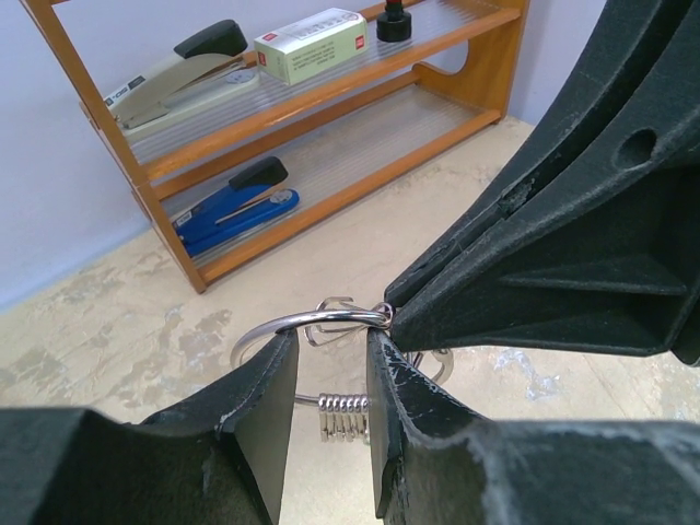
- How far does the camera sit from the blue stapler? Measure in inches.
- 19.5 inches
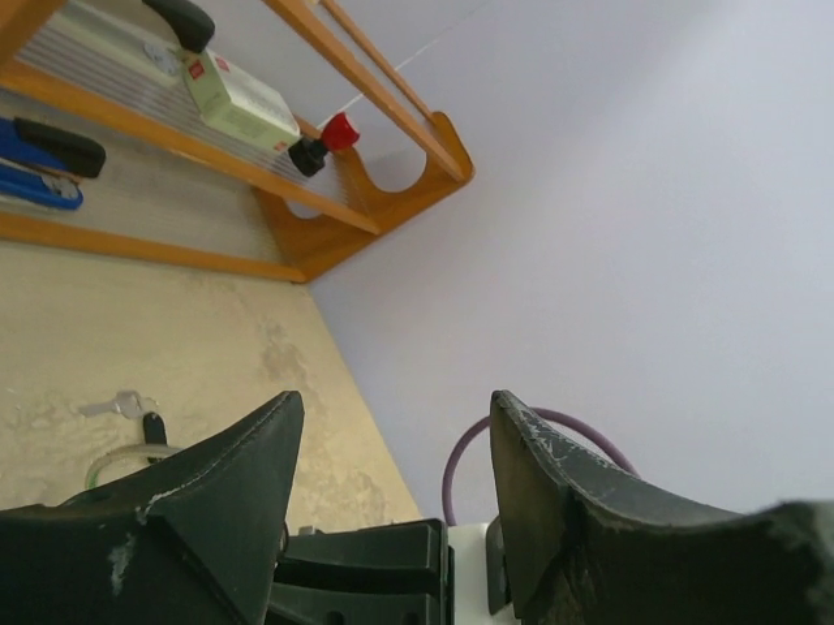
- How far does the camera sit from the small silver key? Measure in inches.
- 16.4 inches
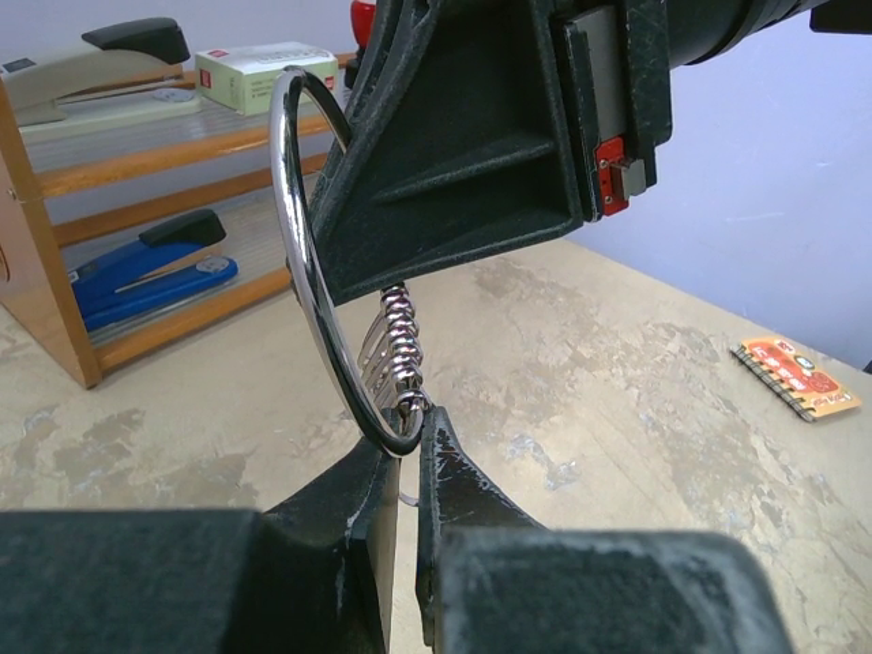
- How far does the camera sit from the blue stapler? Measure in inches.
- 16.7 inches
